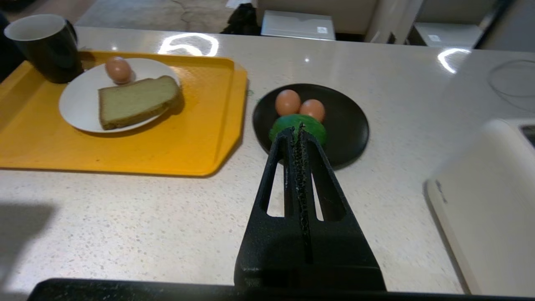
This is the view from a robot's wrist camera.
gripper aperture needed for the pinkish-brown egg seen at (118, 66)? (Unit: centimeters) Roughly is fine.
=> Approximately 5 centimeters.
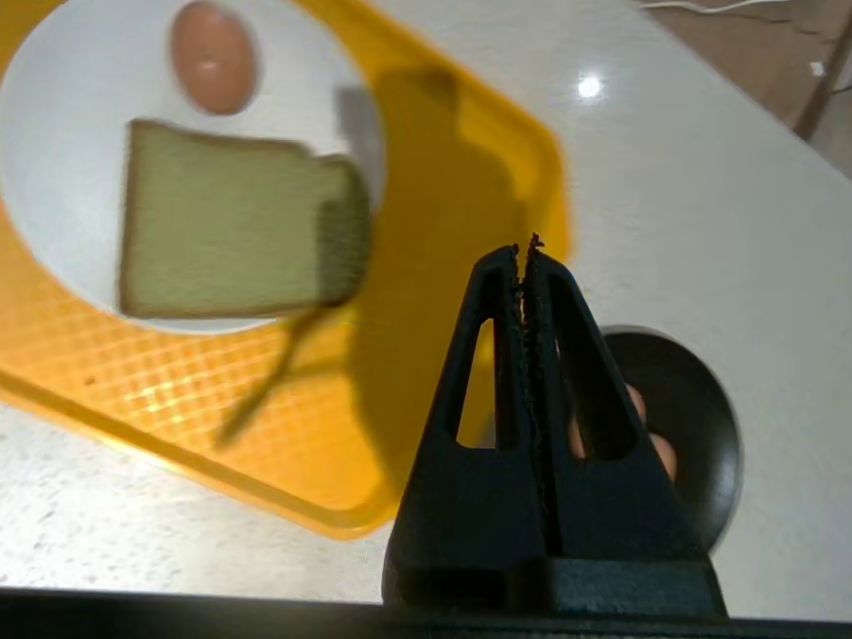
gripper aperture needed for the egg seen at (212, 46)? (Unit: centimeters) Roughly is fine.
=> Approximately 4 centimeters.
